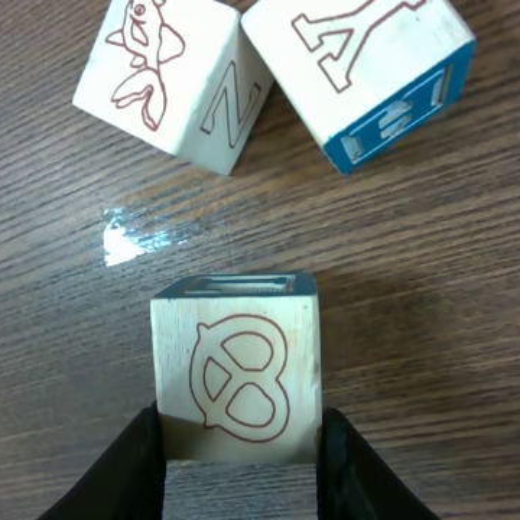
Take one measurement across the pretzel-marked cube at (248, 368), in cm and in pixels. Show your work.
True size ≈ 2.9 cm
Edge pixels: (155, 371), (319, 367)
Size in pixels = √((319 - 155)² + (371 - 367)²) = 164 px
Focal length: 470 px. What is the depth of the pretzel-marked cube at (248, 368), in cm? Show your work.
Depth = focal length × true size / size in pixels = 470 × 2.9 / 164 = 8.3 cm
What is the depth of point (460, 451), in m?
0.102
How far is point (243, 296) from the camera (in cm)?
8.1
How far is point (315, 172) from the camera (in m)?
0.113
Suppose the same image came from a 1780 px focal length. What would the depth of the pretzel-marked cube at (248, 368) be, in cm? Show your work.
Depth = focal length × true size / size in pixels = 1780 × 2.9 / 164 = 31.5 cm
